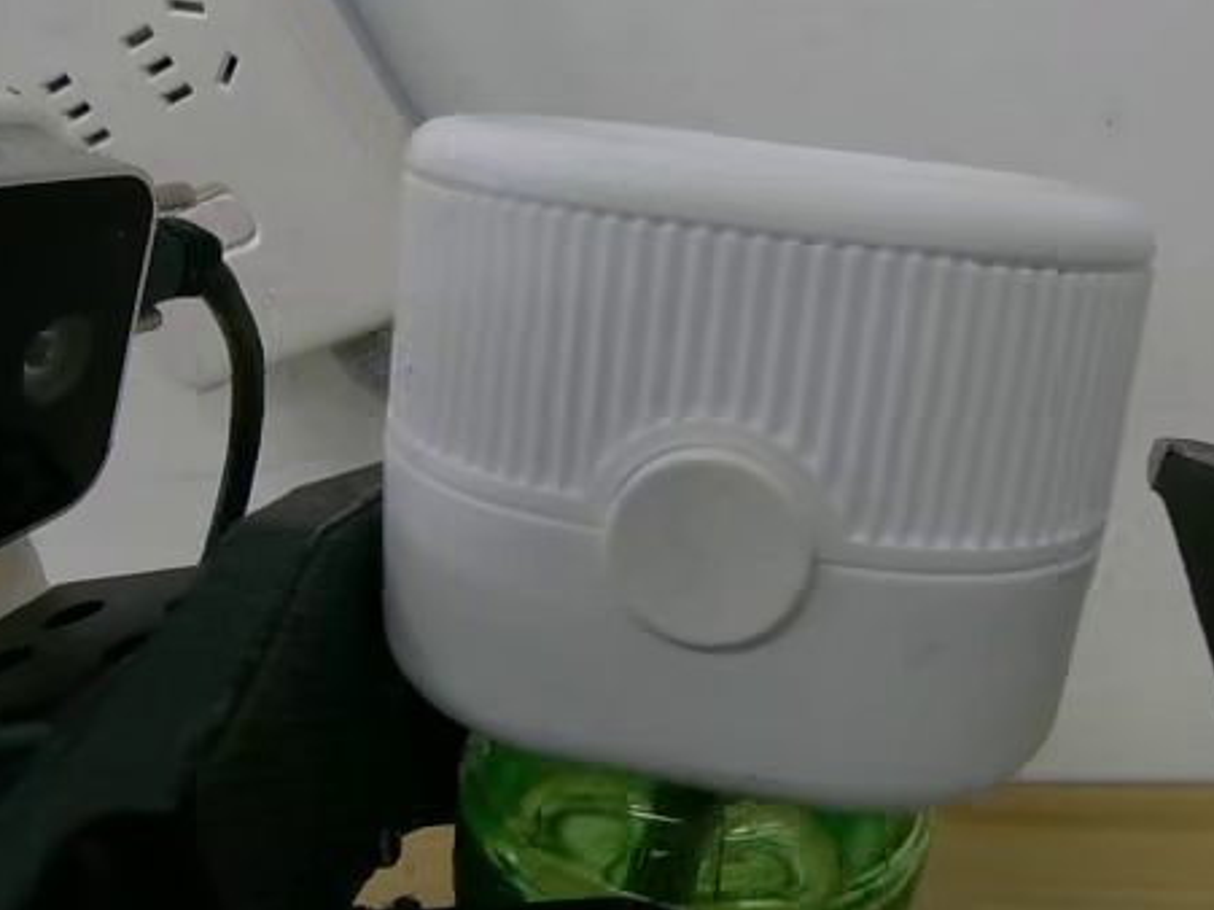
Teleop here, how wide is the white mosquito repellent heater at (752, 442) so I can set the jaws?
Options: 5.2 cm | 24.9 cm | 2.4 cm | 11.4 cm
5.2 cm
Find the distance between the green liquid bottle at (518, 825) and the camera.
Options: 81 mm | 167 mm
81 mm
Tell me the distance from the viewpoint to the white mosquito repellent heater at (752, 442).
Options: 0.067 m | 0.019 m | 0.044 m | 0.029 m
0.067 m
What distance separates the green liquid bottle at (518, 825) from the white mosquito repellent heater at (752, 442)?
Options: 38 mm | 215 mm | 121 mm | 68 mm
38 mm
